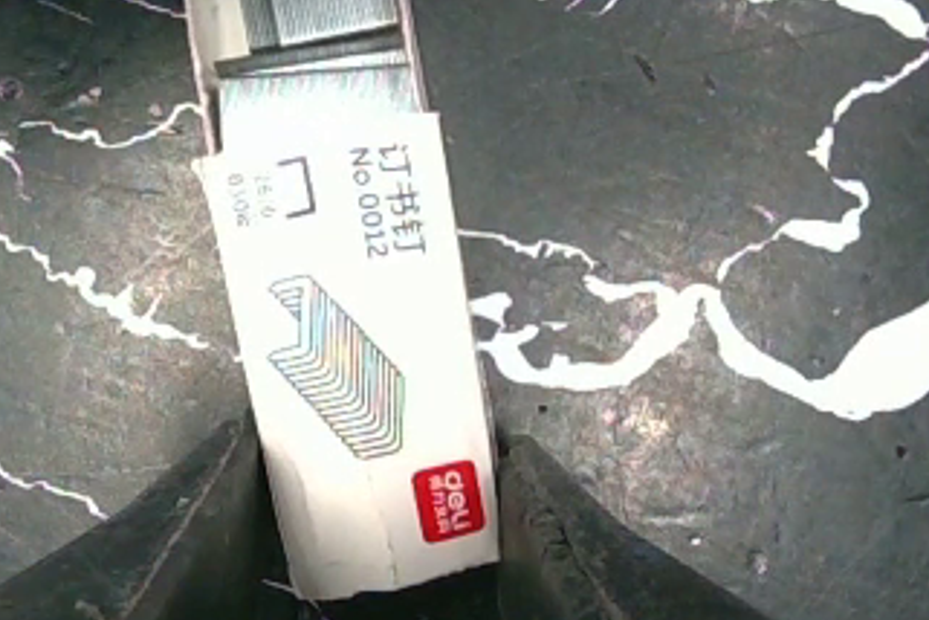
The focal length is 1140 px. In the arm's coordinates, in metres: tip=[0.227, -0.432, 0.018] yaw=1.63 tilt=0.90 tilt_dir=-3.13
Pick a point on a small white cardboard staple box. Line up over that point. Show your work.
Small white cardboard staple box: at (345, 325)
Going straight down, the gripper lands at: (375, 461)
Gap right in the picture ≈ -0.004 m
Gap up in the picture ≈ 0.017 m
Picture right, in the arm's axes = (cos(yaw), sin(yaw)) = (cos(1.63), sin(1.63)) = (-0.059, 0.998)
Picture up, in the arm's axes = (-sin(yaw), cos(yaw)) = (-0.998, -0.059)
Move = gap right × picture right + gap up × picture up = -0.004 × (-0.059, 0.998) + 0.017 × (-0.998, -0.059) = (-0.017, -0.005) m
Goal = tip + move = (0.227, -0.432) + (-0.017, -0.005) = (0.210, -0.437) m
Distance to move = √((-0.017)² + (-0.005)²) = 0.018 m
Already lined up (within 0.02 m)? 0.018 < 0.02, so yes
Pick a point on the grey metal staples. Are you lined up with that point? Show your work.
Grey metal staples: at (305, 7)
Going straight down, the gripper lands at: (375, 461)
Gap right in the picture ≈ -0.010 m
Gap up in the picture ≈ 0.058 m
Picture right, in the arm's axes = (cos(yaw), sin(yaw)) = (cos(1.63), sin(1.63)) = (-0.059, 0.998)
Picture up, in the arm's axes = (-sin(yaw), cos(yaw)) = (-0.998, -0.059)
Move = gap right × picture right + gap up × picture up = -0.010 × (-0.059, 0.998) + 0.058 × (-0.998, -0.059) = (-0.057, -0.013) m
Goal = tip + move = (0.227, -0.432) + (-0.057, -0.013) = (0.170, -0.445) m
Distance to move = √((-0.057)² + (-0.013)²) = 0.058 m
Lined up (within 0.02 m)? 0.058 ≥ 0.02, so no
